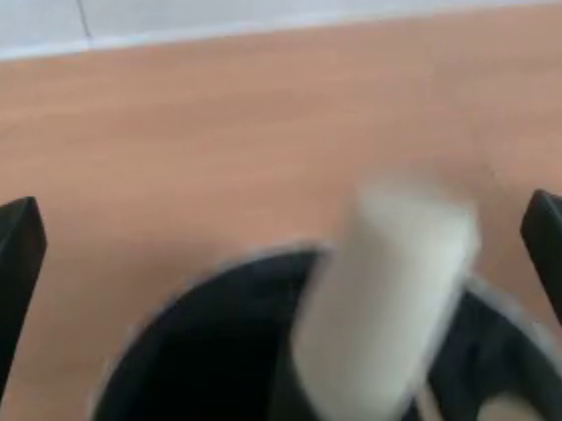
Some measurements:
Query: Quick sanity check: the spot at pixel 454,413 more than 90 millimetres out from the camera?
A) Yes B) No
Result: A
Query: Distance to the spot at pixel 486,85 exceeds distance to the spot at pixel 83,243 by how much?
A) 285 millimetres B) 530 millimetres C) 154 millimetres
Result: C
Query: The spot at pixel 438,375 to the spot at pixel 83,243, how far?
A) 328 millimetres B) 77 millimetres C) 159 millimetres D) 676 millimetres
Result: A
